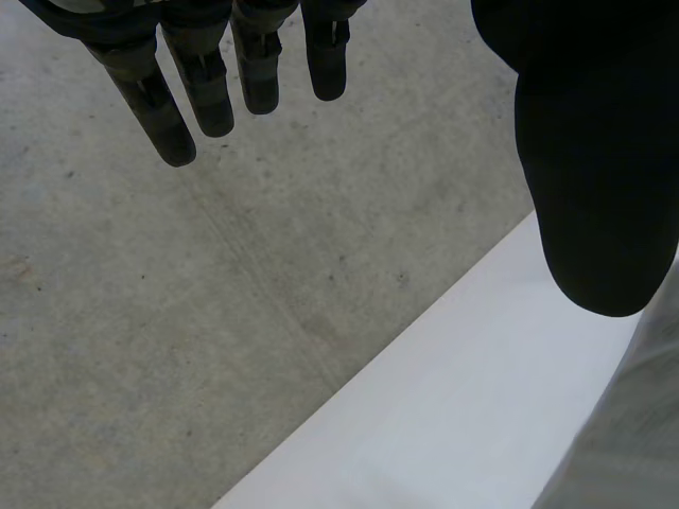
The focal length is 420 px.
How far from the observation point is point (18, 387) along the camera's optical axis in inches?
20.15

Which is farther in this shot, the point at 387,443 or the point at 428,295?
the point at 428,295

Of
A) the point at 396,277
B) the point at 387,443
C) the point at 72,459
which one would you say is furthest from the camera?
the point at 396,277

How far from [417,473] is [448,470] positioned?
3.2 cm

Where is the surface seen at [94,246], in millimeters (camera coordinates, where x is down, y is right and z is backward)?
(-16, -338, -569)

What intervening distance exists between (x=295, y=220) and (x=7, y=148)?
402 mm

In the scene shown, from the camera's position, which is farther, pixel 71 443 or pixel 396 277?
pixel 396 277

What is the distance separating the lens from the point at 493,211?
866 mm

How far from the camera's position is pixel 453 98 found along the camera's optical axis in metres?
0.870

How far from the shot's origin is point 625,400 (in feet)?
0.981

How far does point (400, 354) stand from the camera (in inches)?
25.39

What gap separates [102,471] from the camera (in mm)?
532

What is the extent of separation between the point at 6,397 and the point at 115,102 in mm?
420

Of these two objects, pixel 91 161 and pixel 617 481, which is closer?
pixel 617 481

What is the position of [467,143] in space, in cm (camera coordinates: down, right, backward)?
(-23.9, 26.4, -86.5)

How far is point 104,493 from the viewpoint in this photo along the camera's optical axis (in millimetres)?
530

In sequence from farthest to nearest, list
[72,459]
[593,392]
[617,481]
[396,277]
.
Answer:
[396,277] → [72,459] → [593,392] → [617,481]

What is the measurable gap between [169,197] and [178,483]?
402 millimetres

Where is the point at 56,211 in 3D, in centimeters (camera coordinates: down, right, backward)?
(-6.3, -38.3, -55.7)

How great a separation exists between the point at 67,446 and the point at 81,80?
50.2cm

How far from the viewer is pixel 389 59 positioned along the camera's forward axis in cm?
81.9

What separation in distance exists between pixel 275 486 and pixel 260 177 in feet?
1.471

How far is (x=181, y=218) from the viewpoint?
2.034ft
